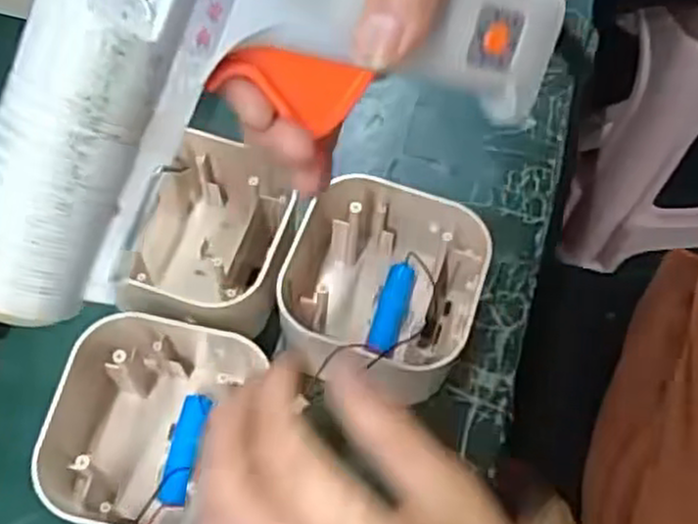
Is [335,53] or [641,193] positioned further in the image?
[641,193]

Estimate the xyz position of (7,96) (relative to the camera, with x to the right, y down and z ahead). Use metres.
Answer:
(-0.092, -0.045, 0.203)

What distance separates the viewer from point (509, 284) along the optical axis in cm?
42.1

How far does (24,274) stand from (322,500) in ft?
0.338

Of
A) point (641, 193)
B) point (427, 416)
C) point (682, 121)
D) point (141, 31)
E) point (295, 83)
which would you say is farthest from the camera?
point (641, 193)

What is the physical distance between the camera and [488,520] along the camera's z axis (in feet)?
0.795

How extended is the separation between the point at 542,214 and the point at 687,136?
64.2 cm

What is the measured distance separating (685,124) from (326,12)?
2.831ft

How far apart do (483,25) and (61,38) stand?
134 mm

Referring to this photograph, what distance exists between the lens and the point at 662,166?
3.376 ft

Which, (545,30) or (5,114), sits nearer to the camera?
(5,114)

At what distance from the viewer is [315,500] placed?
21.5 centimetres

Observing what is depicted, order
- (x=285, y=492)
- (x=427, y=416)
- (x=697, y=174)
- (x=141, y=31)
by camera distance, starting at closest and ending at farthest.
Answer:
(x=141, y=31) → (x=285, y=492) → (x=427, y=416) → (x=697, y=174)

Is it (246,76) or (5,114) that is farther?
(246,76)

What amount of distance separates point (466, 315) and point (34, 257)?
0.209 m

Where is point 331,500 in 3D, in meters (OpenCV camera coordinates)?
(-0.005, 0.065, 0.213)

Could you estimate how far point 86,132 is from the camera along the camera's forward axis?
201 mm

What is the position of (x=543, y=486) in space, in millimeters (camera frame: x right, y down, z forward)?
(159, 184, 649)

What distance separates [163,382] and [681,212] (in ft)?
2.966

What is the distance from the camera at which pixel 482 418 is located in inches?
15.27

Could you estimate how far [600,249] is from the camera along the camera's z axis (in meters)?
1.158

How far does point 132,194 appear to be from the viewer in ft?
0.734

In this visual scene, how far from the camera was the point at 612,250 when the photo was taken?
1.146m
